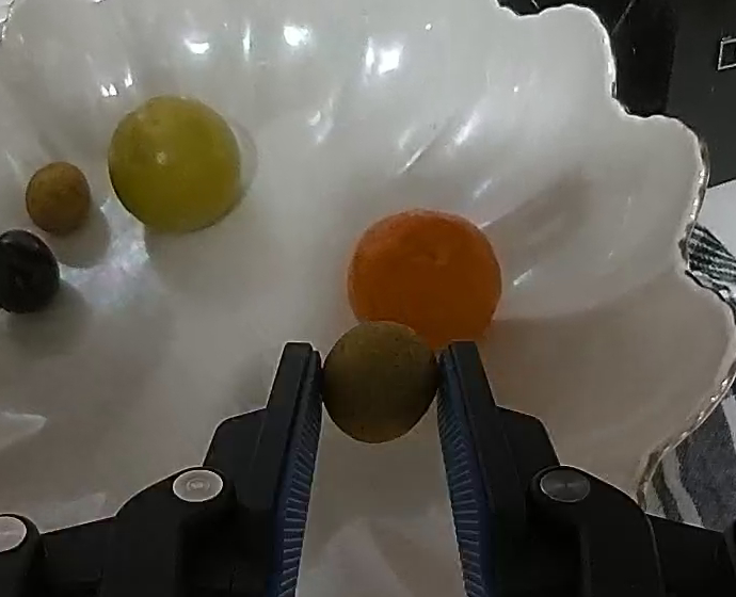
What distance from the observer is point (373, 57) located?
0.796ft

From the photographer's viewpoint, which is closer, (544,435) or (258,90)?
(544,435)

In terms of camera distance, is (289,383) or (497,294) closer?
(289,383)

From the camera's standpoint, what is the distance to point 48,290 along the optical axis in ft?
0.702

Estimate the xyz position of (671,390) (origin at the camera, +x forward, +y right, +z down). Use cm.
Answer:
(13.8, 6.8, 2.3)

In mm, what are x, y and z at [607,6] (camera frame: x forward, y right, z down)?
(194, 81, -95)

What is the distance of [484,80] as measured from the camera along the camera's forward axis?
0.732 feet

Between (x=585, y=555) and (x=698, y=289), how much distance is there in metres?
0.101

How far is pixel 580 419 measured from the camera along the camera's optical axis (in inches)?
6.34

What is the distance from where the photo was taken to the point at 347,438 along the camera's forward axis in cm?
19.3

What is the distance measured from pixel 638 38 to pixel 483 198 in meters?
0.076

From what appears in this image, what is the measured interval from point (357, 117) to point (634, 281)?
0.128 metres

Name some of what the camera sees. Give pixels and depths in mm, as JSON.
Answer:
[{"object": "round brownish-green fruit", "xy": [378, 381], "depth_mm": 118}, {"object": "orange", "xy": [424, 277], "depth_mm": 184}, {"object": "dark round fruit", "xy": [31, 269], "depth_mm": 208}]

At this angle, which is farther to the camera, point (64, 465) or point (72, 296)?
point (72, 296)

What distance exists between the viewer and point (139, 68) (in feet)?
0.820

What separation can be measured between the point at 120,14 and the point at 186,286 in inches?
4.69

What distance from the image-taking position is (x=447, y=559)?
0.158 m

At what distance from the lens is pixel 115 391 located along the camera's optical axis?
0.674 feet
